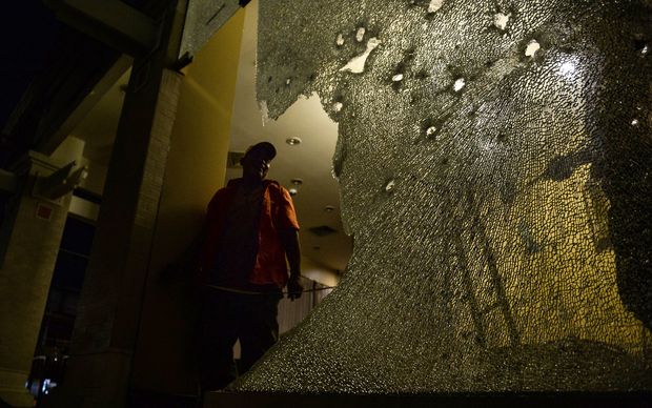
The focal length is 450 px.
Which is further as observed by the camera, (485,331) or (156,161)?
(156,161)

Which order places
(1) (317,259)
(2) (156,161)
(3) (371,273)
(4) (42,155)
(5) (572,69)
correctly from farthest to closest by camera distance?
(1) (317,259), (4) (42,155), (2) (156,161), (3) (371,273), (5) (572,69)

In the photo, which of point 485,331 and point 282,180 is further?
point 282,180

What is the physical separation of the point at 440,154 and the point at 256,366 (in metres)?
0.72

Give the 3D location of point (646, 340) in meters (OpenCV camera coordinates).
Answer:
(0.48, 0.21, 0.68)

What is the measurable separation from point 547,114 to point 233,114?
180 inches

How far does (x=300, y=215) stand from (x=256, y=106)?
3.22m

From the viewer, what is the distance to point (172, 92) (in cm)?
302

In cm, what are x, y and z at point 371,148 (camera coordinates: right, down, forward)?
(13, -15, 125)

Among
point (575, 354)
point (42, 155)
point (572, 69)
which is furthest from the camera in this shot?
point (42, 155)

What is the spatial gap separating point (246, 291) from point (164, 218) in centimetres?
77

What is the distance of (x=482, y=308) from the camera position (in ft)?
2.92

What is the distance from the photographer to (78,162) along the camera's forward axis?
245 inches

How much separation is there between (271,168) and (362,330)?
5.54m

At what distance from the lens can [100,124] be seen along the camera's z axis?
571 cm

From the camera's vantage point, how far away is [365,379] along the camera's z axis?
99cm

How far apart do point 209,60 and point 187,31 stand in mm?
243

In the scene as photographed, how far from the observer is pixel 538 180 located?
0.91m

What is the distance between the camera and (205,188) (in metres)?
2.93

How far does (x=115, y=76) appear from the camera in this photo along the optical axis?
444cm

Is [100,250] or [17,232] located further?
[17,232]

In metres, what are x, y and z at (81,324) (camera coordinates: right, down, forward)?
(-1.48, 0.73, 2.72)

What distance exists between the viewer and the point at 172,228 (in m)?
2.70
